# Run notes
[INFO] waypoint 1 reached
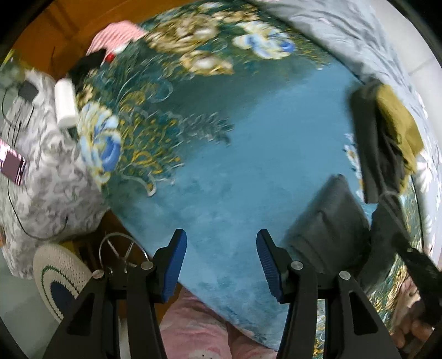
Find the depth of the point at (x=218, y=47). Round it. 34 centimeters
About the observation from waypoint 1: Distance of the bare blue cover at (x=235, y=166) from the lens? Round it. 31 centimeters
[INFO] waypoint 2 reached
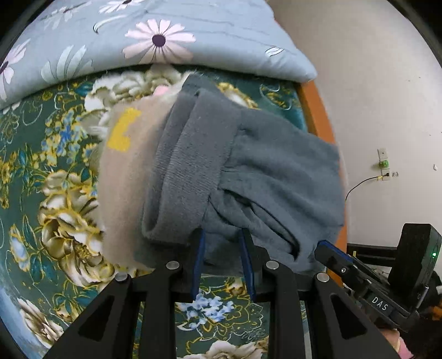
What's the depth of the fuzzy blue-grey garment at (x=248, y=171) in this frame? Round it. 13 centimeters
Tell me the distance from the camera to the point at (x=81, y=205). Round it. 20 centimeters
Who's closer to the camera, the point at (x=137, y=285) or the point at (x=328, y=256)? the point at (x=137, y=285)
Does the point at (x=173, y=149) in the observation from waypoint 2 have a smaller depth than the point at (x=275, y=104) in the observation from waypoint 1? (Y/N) Y
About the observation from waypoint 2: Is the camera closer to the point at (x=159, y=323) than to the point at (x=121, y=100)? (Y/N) Y
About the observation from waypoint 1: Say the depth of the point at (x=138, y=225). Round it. 30 centimeters
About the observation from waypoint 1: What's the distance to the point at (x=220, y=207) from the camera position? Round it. 31 centimeters
